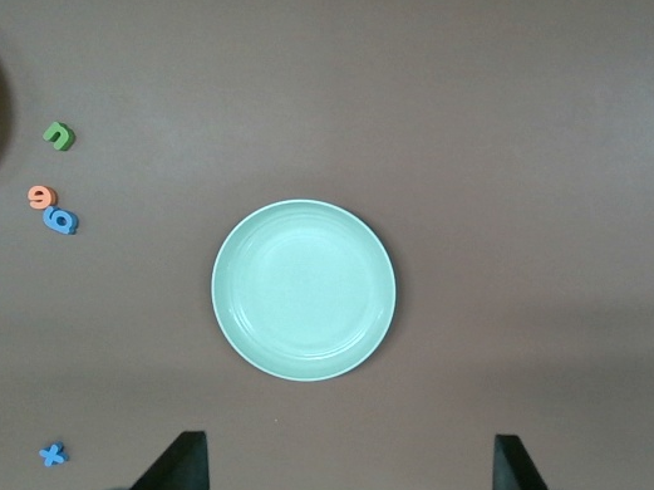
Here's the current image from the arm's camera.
[request] left/right distance from the fingertips to the green plate at pixel (301, 279)
Use a full sentence.
[reply] The lateral shift required before the jaws line up with the green plate at pixel (301, 279) is 8.0 cm to the left.
[request] What's the approach-axis offset to the green plate at pixel (301, 279) from the fingertips? Use a full sentence.
[reply] The forward offset of the green plate at pixel (301, 279) from the gripper's fingertips along the gripper's axis is 37.9 cm.
